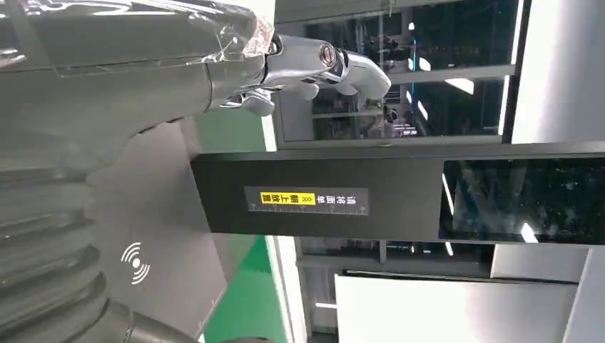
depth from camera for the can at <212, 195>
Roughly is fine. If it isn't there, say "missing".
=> missing
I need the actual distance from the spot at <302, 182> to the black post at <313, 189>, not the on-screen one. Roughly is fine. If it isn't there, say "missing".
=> 2 centimetres
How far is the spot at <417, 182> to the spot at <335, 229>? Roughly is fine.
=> 16 centimetres
